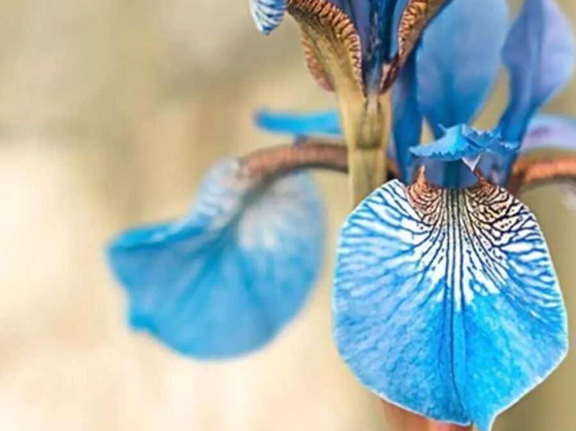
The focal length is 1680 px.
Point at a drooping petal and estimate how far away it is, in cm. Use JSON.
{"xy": [446, 299], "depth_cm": 24.5}
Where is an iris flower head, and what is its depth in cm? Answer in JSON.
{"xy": [394, 84], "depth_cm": 28.0}
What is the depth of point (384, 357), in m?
0.24
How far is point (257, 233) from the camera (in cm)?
30.7
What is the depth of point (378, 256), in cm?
24.3
